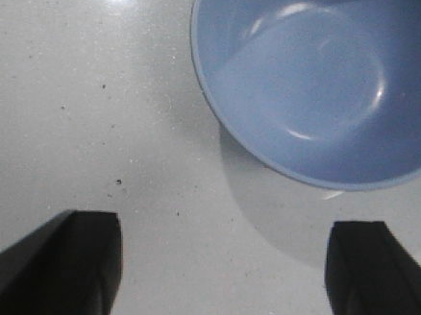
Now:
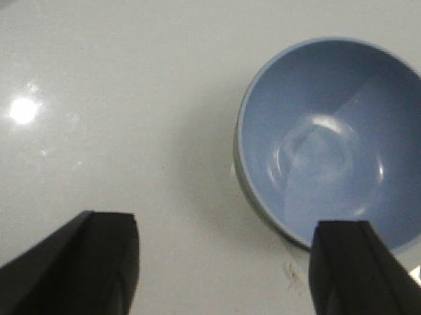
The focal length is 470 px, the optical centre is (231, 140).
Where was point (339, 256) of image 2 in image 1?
on the gripper
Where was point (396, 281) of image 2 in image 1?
on the gripper
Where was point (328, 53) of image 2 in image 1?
out of view
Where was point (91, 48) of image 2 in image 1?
out of view
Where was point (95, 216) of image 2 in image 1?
on the gripper
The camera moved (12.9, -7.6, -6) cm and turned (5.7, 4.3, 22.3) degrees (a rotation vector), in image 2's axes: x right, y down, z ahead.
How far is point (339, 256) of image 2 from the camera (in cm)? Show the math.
Same point in image 1: it moves with the camera, so can't triangulate
Depth by eye ≈ 9.8 cm
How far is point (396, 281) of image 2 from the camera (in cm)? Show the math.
Same point in image 1: it moves with the camera, so can't triangulate
Depth by eye ≈ 8.9 cm
